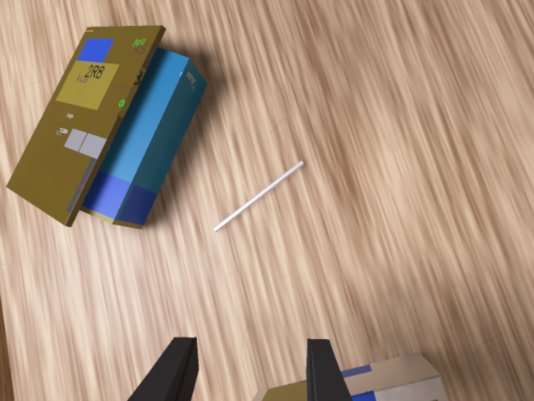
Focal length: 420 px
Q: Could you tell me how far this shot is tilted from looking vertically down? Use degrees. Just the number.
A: 12
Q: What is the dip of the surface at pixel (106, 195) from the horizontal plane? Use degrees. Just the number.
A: 0
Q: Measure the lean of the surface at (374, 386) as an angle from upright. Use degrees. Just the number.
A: 0
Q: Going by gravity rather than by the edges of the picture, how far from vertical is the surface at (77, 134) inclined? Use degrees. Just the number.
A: 61
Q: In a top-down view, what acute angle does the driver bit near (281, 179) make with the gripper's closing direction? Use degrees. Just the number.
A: 38
